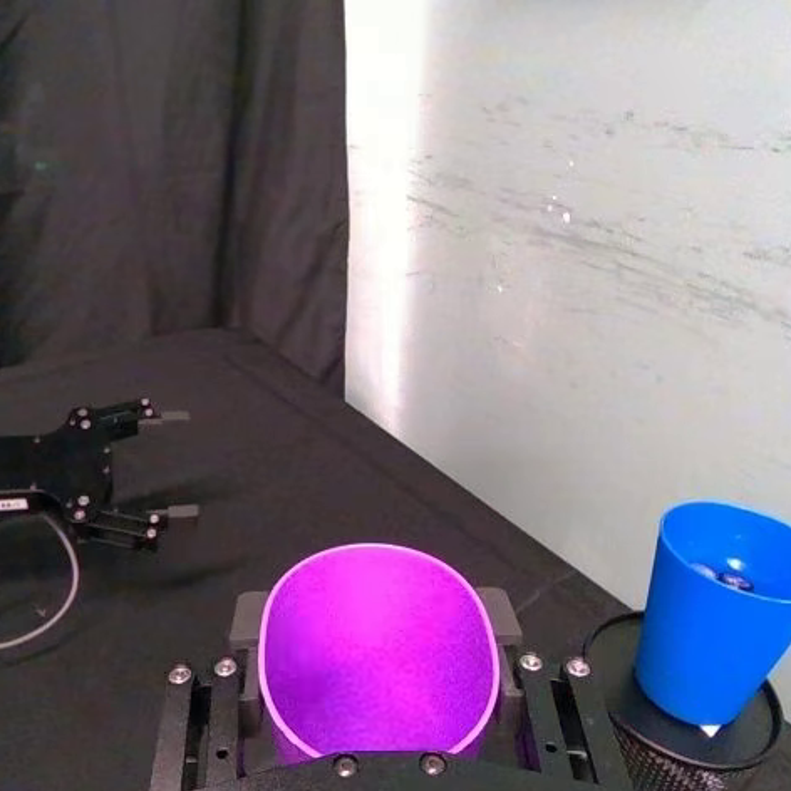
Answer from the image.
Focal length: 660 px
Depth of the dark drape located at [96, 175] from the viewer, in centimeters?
76.1 centimeters
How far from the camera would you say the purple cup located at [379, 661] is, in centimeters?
16.8 centimeters
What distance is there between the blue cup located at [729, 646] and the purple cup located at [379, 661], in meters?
0.172 meters
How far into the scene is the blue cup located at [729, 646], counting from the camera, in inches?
10.1 inches
